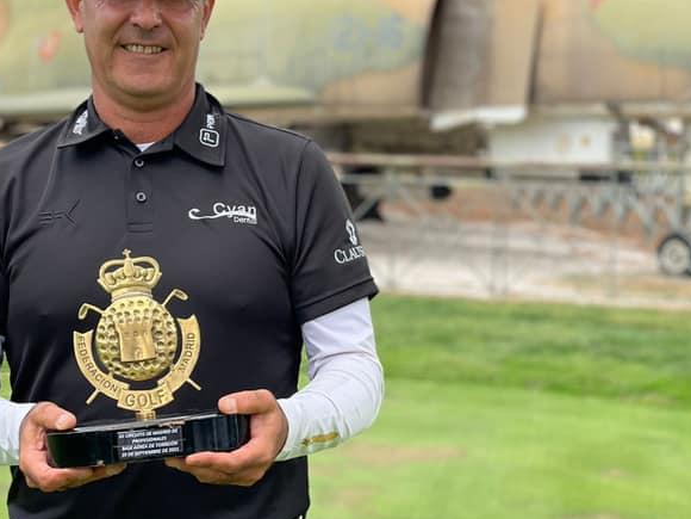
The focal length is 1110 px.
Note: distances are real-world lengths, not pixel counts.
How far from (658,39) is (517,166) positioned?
1.83m

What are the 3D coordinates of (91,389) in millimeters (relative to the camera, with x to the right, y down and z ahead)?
(-384, 196, 1668)

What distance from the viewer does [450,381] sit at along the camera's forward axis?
22.6 feet

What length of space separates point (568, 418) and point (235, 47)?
880cm

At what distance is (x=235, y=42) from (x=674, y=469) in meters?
9.71

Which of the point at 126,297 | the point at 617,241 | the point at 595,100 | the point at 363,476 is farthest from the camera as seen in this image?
the point at 617,241

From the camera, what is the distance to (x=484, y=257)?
14.0 m

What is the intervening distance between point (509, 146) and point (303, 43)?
2702 millimetres

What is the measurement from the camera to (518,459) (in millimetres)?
4898

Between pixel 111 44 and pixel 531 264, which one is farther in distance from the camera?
pixel 531 264

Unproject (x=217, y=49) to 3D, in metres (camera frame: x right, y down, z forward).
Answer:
(-1.60, -2.62, 13.66)

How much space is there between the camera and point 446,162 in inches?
400

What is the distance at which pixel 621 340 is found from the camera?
26.7ft

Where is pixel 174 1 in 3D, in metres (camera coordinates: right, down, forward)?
(-0.27, -0.40, 1.71)

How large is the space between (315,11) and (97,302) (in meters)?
11.6

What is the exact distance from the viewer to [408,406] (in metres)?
5.98

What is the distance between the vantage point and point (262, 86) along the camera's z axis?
43.0ft

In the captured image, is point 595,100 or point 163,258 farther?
point 595,100

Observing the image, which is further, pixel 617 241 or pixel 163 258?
pixel 617 241

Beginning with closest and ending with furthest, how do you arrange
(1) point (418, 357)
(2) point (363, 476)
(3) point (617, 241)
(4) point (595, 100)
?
1. (2) point (363, 476)
2. (1) point (418, 357)
3. (4) point (595, 100)
4. (3) point (617, 241)

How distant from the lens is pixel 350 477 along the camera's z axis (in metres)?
4.64

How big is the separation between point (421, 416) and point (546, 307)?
13.8 ft

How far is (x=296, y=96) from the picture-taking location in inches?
501
